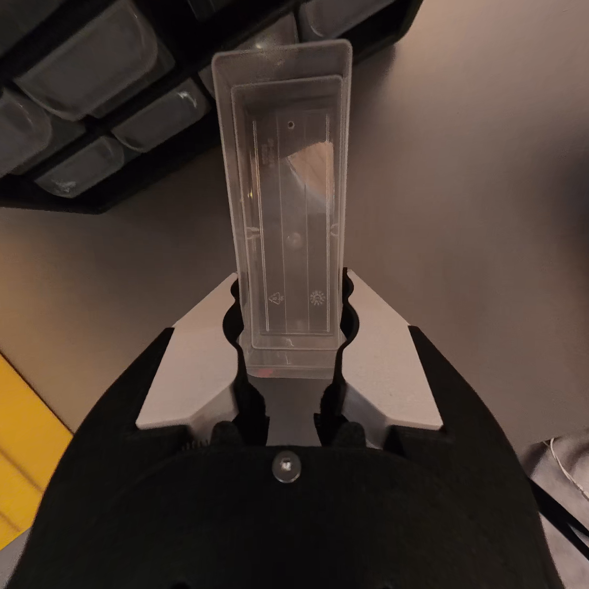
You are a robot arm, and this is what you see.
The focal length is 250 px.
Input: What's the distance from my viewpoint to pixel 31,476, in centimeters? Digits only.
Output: 23
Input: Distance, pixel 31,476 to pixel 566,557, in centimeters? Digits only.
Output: 55
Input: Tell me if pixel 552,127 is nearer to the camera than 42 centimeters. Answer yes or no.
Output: yes
